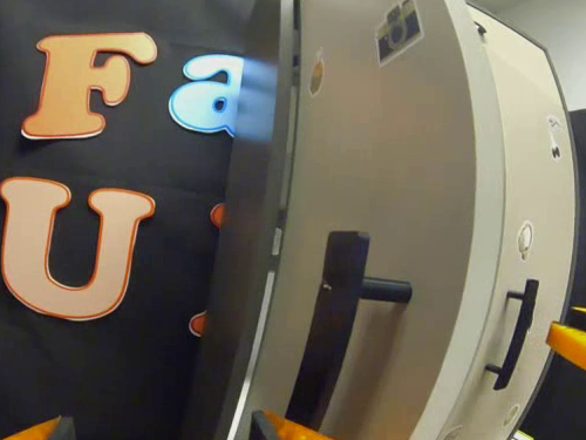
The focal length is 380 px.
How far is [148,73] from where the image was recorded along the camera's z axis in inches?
28.10

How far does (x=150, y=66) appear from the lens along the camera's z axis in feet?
2.36

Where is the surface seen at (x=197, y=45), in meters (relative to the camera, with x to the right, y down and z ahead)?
(-0.189, -0.475, 0.784)

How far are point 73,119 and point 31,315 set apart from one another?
46.0 cm

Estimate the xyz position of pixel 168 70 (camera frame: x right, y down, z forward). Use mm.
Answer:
(-247, -380, 736)

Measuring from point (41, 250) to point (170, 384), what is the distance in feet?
1.35

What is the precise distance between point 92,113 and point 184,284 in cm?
44.2

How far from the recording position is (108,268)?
2.086 feet

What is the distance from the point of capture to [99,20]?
0.68 metres

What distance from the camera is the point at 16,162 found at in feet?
1.86

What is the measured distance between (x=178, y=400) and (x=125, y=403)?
0.11 meters

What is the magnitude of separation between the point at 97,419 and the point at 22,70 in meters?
0.88

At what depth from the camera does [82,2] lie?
2.179ft

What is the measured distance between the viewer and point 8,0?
554mm

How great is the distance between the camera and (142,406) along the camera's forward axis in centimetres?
64.7

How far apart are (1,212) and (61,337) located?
30.7 cm

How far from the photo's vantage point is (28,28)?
1.927ft

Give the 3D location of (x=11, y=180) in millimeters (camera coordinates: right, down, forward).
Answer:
(-520, -101, 557)
